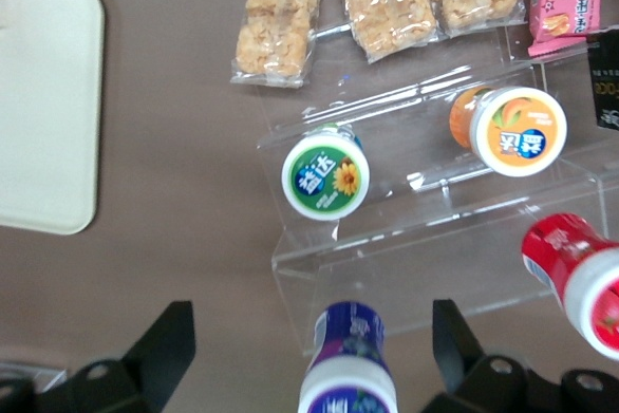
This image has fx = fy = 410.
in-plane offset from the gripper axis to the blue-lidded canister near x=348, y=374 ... Right by 1.2 centimetres, then down by 6.9 centimetres
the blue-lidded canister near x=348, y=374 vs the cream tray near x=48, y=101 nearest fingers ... The blue-lidded canister
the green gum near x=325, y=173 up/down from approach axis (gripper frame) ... Up by 3.4 centimetres
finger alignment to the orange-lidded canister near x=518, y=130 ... Right by 11.6 centimetres, then up by 6.2 centimetres
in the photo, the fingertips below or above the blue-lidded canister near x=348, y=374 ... Above
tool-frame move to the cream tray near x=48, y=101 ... Left by 30.0 centimetres, then up by 8.4 centimetres, then forward by 27.9 centimetres
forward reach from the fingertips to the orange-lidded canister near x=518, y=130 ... 10.1 centimetres
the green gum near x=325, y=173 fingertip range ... 11.2 centimetres
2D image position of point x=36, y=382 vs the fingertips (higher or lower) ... Lower
